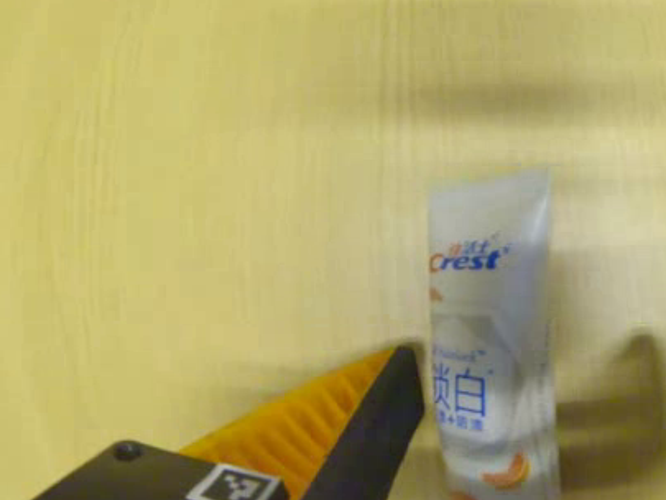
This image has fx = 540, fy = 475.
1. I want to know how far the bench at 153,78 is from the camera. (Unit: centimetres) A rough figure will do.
It's roughly 21 cm from the lens.
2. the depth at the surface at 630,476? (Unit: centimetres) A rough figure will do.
Approximately 15 cm.
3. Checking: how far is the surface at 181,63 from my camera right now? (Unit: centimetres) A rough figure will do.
About 21 cm from the camera.
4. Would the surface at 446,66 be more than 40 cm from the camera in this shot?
No
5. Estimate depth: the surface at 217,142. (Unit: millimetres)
The depth is 198 mm.
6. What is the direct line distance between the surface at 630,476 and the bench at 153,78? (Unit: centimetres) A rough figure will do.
approx 26 cm
